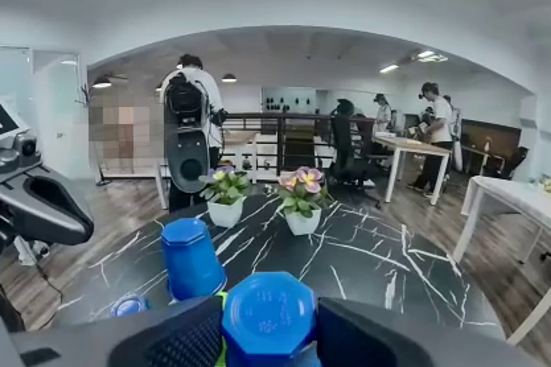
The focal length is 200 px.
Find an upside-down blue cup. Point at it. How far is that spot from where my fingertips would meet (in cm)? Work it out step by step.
Where the fingertips would meet: at (261, 291), depth ≈ 10.7 cm
Upside-down blue cup: at (192, 260), depth ≈ 19.0 cm
Ahead = object depth - fingertip depth = 19.0 - 10.7 = 8.3 cm
Right of the fingertips ≈ -7.6 cm
Down from the fingertips ≈ 1.1 cm
Total distance = sqrt(ahead^2 + right^2 + down^2) = sqrt(8.3^2 + (-7.6)^2 + 1.1^2) = 11.3 cm
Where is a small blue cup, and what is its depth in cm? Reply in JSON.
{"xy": [130, 305], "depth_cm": 18.3}
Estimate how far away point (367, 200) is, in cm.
233.0
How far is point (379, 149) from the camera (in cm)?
264.9
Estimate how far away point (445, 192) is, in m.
2.75
